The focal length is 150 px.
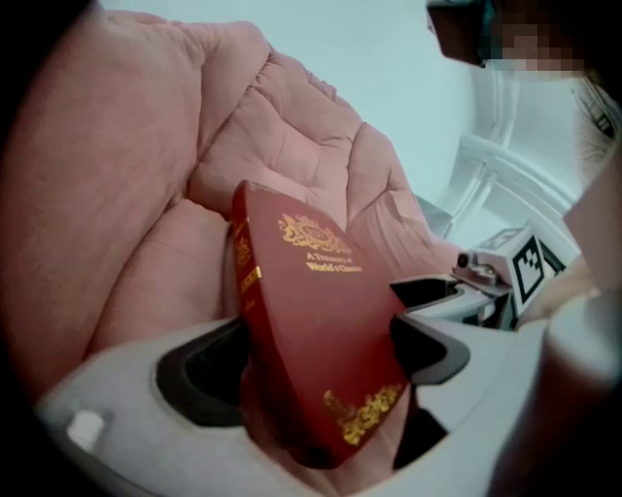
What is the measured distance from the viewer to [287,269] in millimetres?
101

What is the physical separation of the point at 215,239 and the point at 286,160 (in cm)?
25.1

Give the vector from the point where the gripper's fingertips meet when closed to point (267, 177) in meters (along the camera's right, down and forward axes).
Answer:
(-0.103, -0.198, 0.164)

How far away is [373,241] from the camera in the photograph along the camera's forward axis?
319 millimetres

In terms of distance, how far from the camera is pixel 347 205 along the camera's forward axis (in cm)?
40.1

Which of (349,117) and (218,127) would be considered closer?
(218,127)

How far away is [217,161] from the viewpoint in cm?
19.0

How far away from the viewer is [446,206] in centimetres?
158.4

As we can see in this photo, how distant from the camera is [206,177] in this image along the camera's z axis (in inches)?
7.06

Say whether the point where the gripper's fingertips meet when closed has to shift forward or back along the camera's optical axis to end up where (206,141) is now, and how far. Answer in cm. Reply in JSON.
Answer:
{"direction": "forward", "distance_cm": 6.3}

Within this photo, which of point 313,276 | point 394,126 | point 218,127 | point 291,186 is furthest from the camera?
point 394,126

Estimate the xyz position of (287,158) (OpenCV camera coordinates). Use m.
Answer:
(-0.063, -0.205, 0.302)

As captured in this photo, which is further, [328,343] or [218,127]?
[218,127]

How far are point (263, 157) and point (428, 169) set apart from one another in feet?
4.897

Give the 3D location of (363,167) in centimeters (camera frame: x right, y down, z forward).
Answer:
(15.0, -24.6, 40.0)

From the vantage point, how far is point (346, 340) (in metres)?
0.082

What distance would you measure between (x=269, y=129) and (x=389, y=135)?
849mm

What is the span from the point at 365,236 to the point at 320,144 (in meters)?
0.295

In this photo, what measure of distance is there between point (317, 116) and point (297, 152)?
132mm

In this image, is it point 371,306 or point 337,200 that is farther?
point 337,200

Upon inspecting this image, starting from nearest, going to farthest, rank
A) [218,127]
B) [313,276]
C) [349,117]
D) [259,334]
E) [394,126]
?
1. [259,334]
2. [313,276]
3. [218,127]
4. [349,117]
5. [394,126]

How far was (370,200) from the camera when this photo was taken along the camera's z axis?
0.386 m

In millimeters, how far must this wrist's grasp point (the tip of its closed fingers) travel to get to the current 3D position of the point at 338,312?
18

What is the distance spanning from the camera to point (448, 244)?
24.7 centimetres

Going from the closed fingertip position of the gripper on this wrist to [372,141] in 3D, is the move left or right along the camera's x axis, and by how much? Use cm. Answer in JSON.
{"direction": "right", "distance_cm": 19.0}

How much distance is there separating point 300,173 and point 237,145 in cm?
15.9

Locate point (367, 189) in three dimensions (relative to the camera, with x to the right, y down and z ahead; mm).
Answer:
(152, -167, 390)
